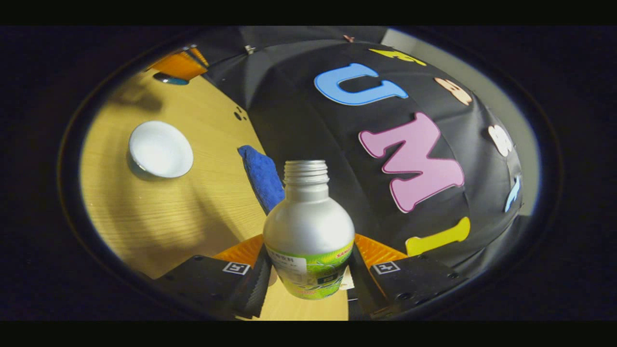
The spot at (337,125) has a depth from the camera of 17in.
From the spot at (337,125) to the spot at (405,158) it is 10in.
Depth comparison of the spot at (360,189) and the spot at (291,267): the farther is the spot at (360,189).
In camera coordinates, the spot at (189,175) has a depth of 6in.
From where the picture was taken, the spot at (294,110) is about 18in away.
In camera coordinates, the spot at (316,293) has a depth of 4in.
